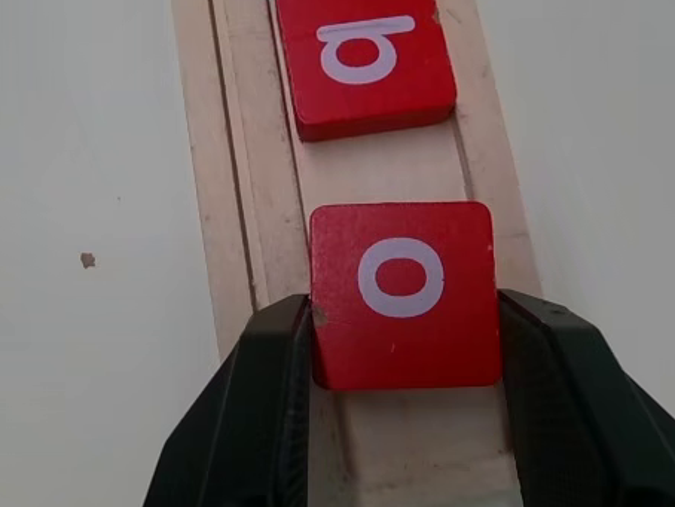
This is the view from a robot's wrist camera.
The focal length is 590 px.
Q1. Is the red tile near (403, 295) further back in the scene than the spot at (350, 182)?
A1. no

